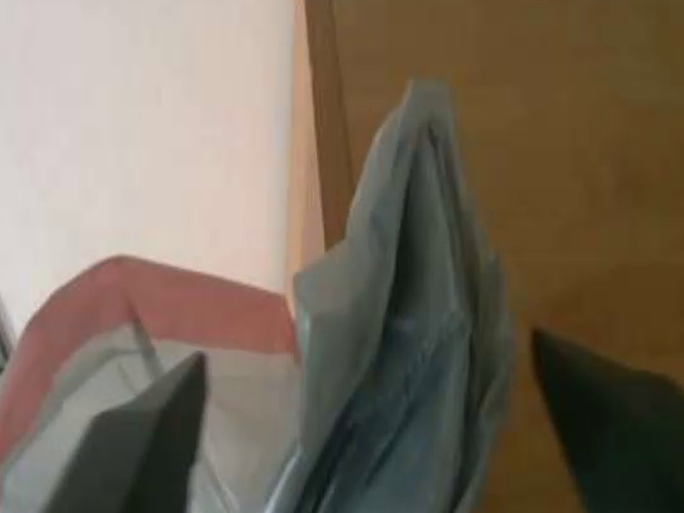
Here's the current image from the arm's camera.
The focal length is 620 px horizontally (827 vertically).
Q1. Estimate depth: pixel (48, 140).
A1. About 0.404 metres

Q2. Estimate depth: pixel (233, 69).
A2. About 0.390 metres

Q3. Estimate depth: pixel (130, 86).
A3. About 0.389 metres

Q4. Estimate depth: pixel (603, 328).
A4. About 0.214 metres

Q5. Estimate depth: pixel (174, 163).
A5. About 0.425 metres

